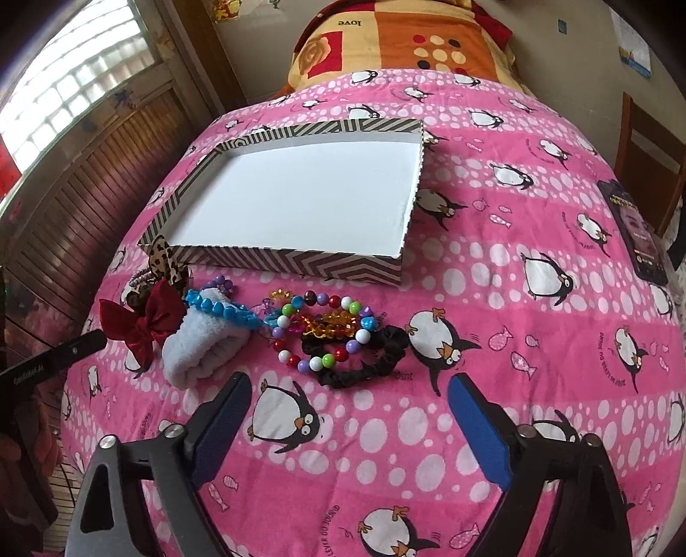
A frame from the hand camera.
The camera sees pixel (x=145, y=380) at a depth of 20.8 cm.
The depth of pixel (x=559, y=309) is 16.2 cm.
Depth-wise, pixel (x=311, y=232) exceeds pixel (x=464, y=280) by 5.3 cm.
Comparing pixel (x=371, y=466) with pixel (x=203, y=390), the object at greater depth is pixel (x=203, y=390).
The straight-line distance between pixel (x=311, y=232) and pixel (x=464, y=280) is 14.6 cm.
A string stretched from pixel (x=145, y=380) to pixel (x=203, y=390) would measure 8.9 cm.
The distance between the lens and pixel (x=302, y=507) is 13.6 cm.
